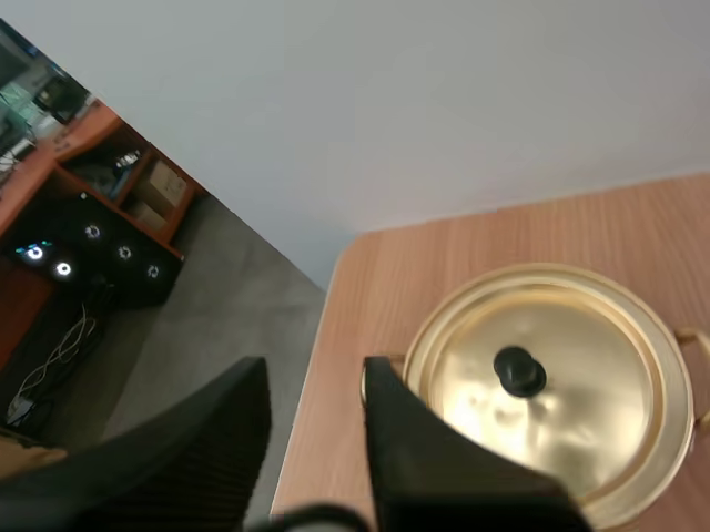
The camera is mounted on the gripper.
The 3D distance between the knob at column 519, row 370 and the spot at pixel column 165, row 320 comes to 202 cm.
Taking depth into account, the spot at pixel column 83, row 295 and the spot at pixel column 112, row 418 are 58 cm apart.
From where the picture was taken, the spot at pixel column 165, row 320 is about 199 cm away.
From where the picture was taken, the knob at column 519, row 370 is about 25 cm away.
